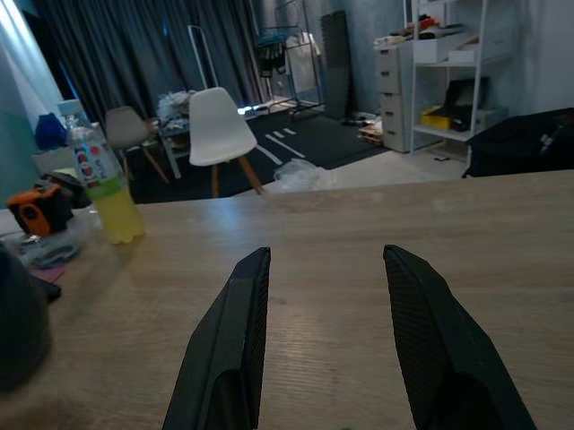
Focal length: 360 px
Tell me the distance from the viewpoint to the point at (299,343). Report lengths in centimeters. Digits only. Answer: 29.1
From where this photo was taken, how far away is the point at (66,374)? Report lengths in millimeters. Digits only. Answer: 319
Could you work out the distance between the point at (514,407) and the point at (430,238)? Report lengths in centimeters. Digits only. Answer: 33.6
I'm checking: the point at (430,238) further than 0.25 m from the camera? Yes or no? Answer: yes
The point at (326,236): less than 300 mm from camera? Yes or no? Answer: no
